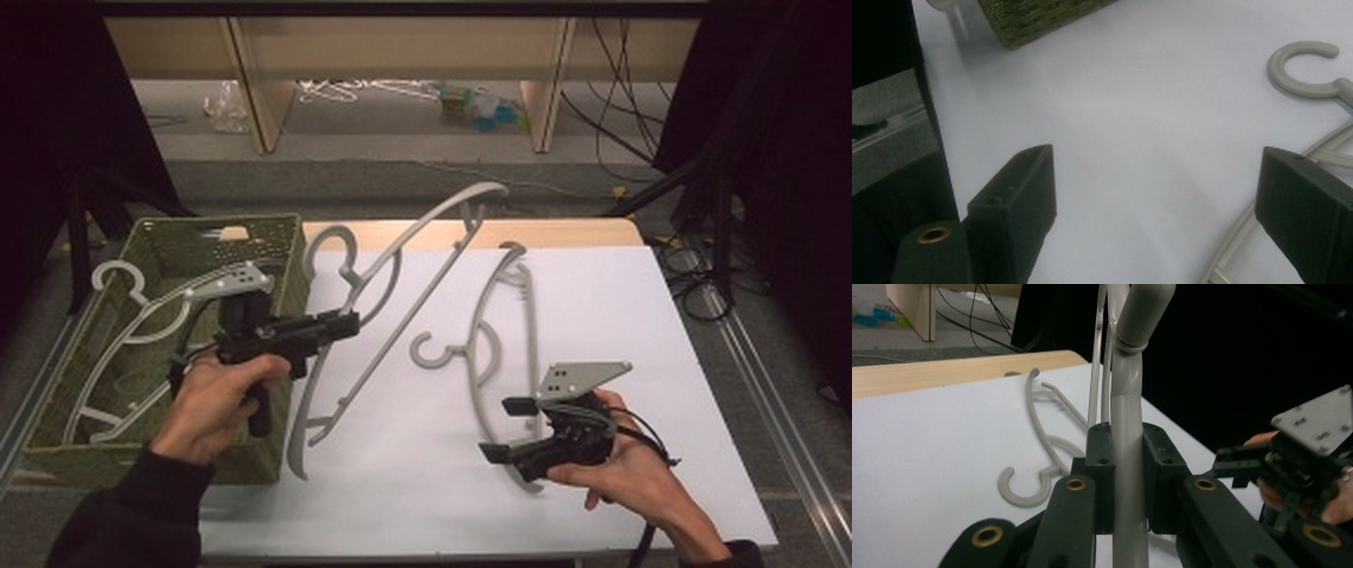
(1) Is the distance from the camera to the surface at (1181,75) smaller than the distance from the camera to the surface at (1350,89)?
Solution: No
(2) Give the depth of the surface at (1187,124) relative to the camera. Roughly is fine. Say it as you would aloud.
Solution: Twenty-four centimetres
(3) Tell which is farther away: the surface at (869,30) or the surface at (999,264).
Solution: The surface at (869,30)
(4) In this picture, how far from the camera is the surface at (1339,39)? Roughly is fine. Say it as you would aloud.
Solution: Twenty-six centimetres
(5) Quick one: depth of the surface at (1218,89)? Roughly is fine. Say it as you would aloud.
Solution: Twenty-five centimetres
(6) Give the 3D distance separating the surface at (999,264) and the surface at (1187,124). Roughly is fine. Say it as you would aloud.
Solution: Nineteen centimetres
